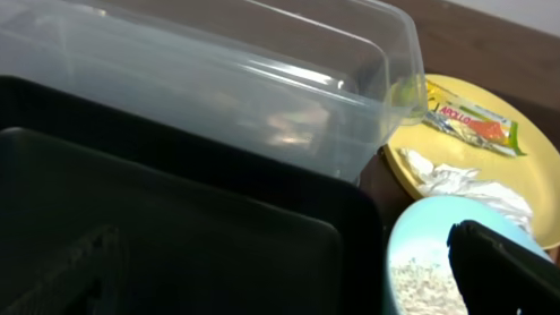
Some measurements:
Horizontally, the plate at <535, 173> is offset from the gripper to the right.
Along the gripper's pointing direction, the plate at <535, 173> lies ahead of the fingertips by 0.217 metres.
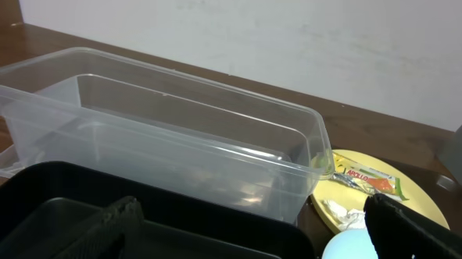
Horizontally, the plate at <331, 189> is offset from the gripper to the right.
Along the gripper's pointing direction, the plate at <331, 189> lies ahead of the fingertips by 0.201 metres.
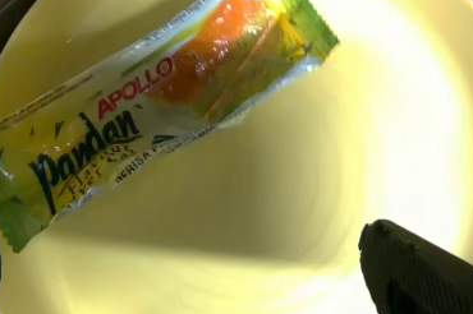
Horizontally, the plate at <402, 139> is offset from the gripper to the right.
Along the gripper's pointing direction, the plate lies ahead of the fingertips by 0.054 metres.
